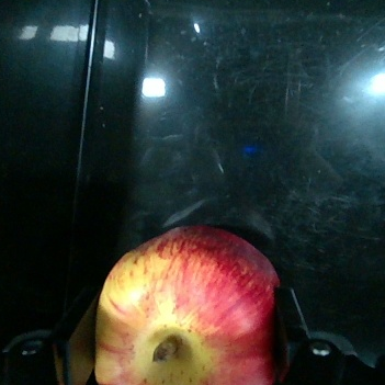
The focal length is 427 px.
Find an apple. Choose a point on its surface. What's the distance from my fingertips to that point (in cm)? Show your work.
Where the fingertips would meet: pixel (187, 325), depth: about 16.4 cm
Apple: pixel (185, 326), depth: about 13.2 cm
Ahead = object depth - fingertip depth = 13.2 - 16.4 = -3.2 cm
Right of the fingertips: about 0.2 cm
Down from the fingertips: about -1.2 cm
Distance = sqrt(ahead^2 + right^2 + down^2) = sqrt((-3.2)^2 + 0.2^2 + (-1.2)^2) = 3.4 cm
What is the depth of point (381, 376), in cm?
10.6
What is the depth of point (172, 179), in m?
0.194
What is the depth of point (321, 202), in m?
0.187
